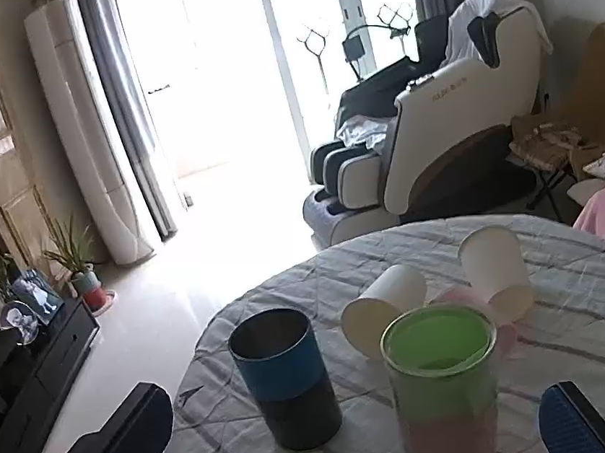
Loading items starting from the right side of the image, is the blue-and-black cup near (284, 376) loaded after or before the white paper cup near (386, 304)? after
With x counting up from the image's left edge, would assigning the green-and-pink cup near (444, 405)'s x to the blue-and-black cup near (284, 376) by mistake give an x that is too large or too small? too large
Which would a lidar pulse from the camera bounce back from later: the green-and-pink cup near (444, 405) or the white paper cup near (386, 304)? the white paper cup
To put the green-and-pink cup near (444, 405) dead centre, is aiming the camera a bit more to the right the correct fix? yes
